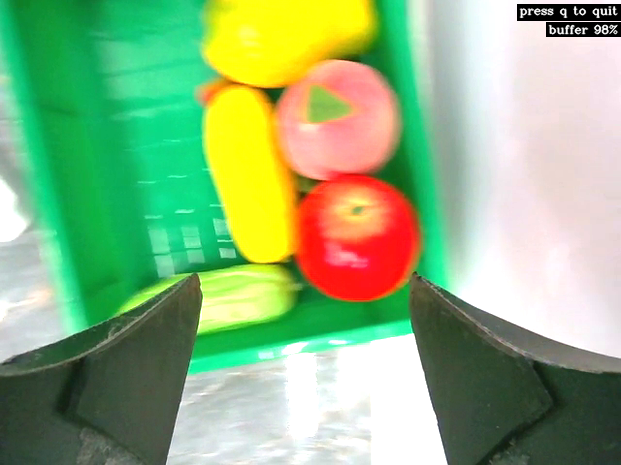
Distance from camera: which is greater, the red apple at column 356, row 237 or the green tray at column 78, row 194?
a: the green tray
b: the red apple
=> a
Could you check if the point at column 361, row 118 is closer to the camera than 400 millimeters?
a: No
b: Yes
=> b
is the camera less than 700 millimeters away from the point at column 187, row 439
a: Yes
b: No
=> a
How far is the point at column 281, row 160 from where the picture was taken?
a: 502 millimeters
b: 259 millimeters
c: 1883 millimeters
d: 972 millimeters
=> b
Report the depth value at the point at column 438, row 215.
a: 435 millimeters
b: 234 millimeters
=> b
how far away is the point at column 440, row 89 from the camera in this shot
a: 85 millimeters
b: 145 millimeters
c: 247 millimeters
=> c
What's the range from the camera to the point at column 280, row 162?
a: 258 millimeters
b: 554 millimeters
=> a
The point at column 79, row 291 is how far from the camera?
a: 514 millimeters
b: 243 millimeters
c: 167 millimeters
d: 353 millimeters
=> b
